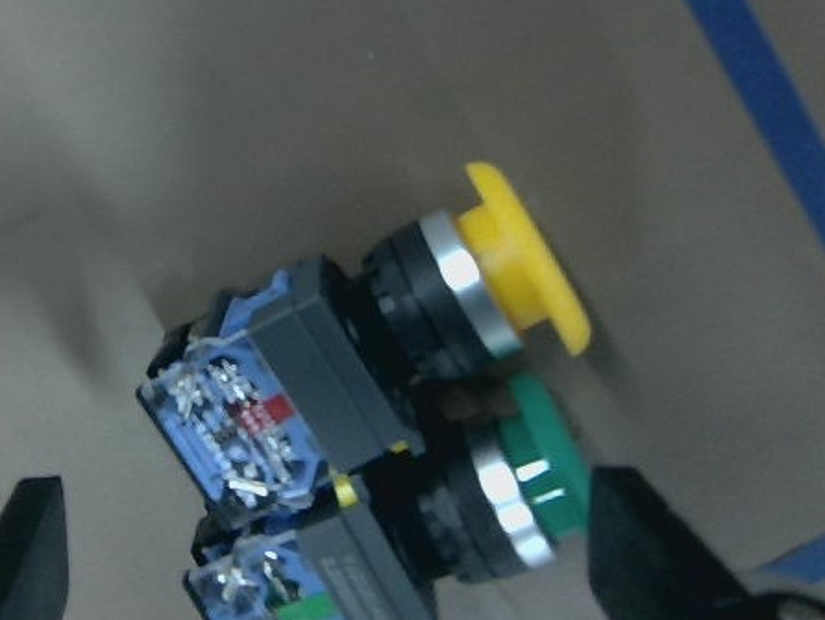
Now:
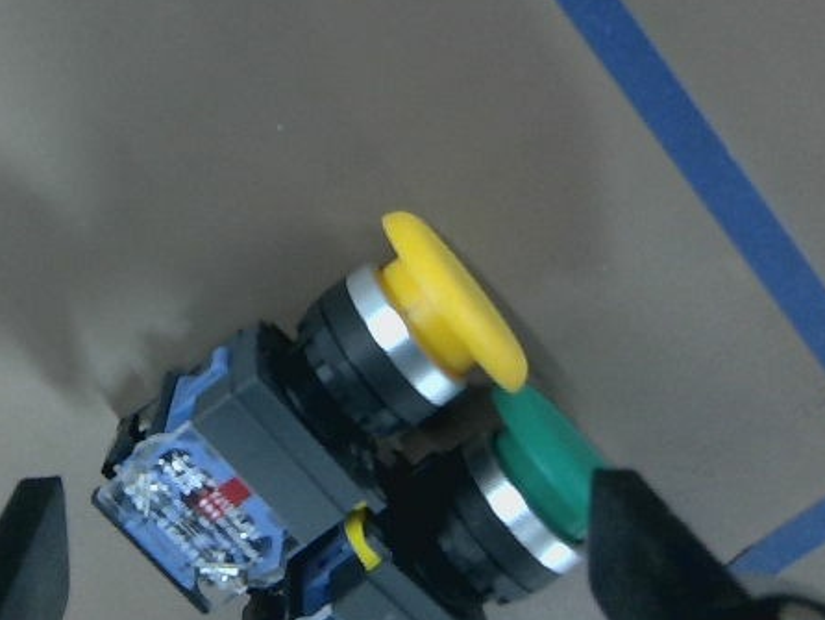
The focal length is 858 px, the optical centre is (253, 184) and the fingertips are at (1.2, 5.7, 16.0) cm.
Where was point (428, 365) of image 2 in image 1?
[494, 313]
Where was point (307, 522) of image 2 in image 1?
[346, 452]
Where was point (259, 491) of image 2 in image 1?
[303, 412]
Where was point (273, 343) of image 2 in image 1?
[332, 275]
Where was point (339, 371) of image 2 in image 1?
[402, 304]
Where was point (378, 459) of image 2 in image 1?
[416, 407]
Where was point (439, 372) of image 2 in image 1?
[504, 322]
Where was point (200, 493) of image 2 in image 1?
[243, 404]
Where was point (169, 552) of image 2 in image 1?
[202, 459]
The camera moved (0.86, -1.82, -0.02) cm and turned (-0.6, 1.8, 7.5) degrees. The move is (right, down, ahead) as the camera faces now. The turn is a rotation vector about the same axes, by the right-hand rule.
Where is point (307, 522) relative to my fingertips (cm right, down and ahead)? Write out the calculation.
Match in image 1: (346, 452)
Lens distortion: small
With the camera's turn undone = (346, 452) rotated by (0.6, -1.8, -7.5) degrees = (352, 429)
Parallax in y = 429 - 522 = -93 px
Pixels from centre = 429 - 184 = 245 px
Depth = (focal length · move down - pixels from centre · move ahead) / parallax = (858 · (-1.82) - 245 · (-0.02)) / (-93) = (-1561.56 - (-4.9)) / (-93) = -1556.66 / (-93) = 16.7 cm
Right of the camera = (x - centre x) · depth / focal length = (307 - 253) · 16.7 / 858 = 1.1 cm
Down from the camera = (y - centre y) · depth / focal length = (522 - 184) · 16.7 / 858 = 6.6 cm
From the fingertips = (right, down, depth) - fingertips = (1.1, 6.6, 16.7) - (1.2, 5.7, 16.0) = (-0.1, 0.9, 0.7) cm
Between the fingers? maybe
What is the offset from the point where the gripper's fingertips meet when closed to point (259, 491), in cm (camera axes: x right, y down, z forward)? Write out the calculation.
Match in image 1: (303, 412)
Lens distortion: small
With the camera's turn undone = (303, 412) rotated by (0.6, -1.8, -7.5) degrees = (305, 395)
Parallax in y = 395 - 491 = -96 px
Pixels from centre = 395 - 184 = 211 px
Depth = (focal length · move down - pixels from centre · move ahead) / parallax = (858 · (-1.82) - 211 · (-0.02)) / (-96) = (-1561.56 - (-4.22)) / (-96) = -1557.34 / (-96) = 16.2 cm
Right of the camera = (x - centre x) · depth / focal length = (259 - 253) · 16.2 / 858 = 0.1 cm
Down from the camera = (y - centre y) · depth / focal length = (491 - 184) · 16.2 / 858 = 5.8 cm
From the fingertips = (right, down, depth) - fingertips = (0.1, 5.8, 16.2) - (1.2, 5.7, 16.0) = (-1.1, 0.1, 0.2) cm
Between the fingers? yes
